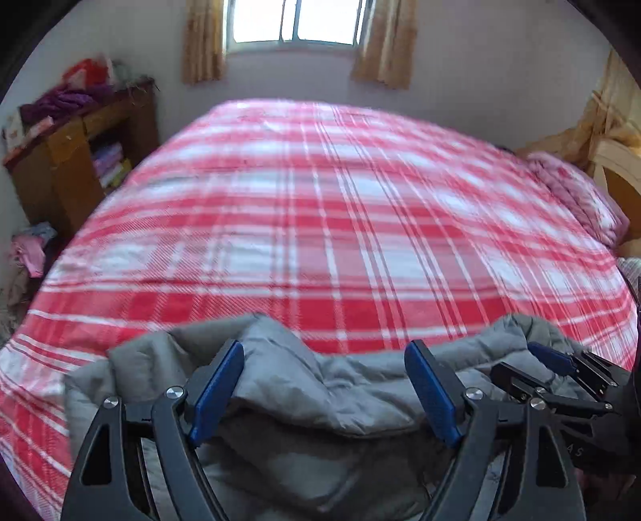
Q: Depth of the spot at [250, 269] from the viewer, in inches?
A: 9.3
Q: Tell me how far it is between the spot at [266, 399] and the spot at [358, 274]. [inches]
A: 6.6
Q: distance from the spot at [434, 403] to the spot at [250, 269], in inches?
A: 8.0
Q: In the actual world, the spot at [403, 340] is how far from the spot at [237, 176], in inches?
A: 13.3
